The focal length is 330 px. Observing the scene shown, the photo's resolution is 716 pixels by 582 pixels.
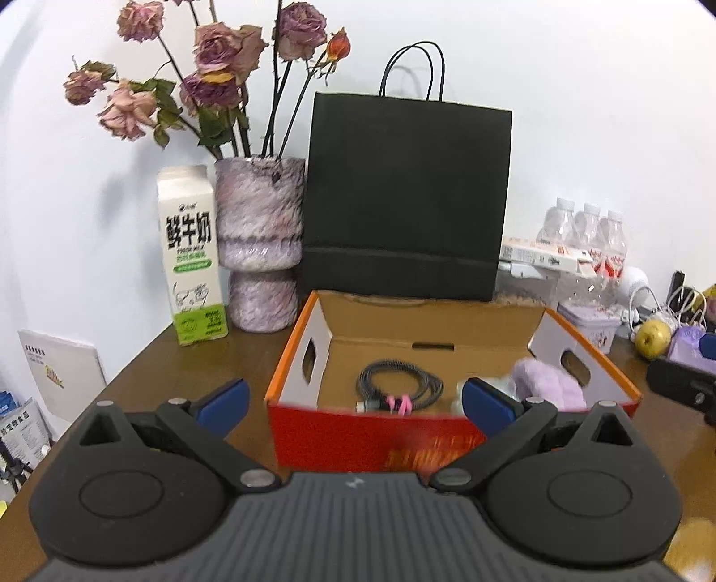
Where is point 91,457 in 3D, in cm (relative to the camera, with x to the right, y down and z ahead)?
(-6.0, 3.6, 5.1)

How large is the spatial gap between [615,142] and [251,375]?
0.72m

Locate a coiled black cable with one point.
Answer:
(398,382)

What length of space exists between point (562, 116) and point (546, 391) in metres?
0.47

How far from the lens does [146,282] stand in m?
0.56

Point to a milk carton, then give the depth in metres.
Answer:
(190, 255), 0.382 metres

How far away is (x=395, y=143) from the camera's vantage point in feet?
1.22

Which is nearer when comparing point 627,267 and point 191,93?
point 191,93

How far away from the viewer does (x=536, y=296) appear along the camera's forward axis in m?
0.44

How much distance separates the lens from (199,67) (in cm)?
25.0

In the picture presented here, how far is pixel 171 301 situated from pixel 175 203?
12.6cm

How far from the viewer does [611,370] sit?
26.3 cm

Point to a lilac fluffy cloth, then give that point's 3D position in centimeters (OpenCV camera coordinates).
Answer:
(548, 384), at (16.8, 7.5, 25.0)

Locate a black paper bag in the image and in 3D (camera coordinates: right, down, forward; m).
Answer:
(405, 197), at (0.061, -0.124, 0.394)

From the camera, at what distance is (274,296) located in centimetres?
45.2

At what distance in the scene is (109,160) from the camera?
0.48 m

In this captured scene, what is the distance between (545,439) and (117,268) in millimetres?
733

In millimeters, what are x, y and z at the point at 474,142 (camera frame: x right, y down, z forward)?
(145, -191, 359)

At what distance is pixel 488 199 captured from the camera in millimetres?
381

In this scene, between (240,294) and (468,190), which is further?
(240,294)

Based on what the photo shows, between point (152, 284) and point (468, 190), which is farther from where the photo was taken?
point (152, 284)
